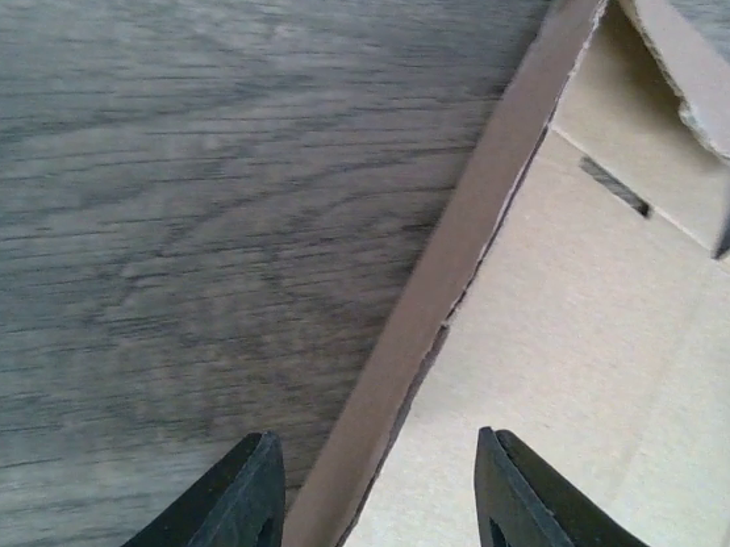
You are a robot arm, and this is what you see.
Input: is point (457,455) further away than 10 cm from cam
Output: yes
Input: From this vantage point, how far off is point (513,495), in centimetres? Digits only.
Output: 7.6
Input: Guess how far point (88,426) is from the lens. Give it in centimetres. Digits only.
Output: 12.4
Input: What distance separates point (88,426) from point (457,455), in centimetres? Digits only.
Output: 9.6
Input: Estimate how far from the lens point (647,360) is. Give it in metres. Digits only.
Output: 0.159
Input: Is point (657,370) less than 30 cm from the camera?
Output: yes
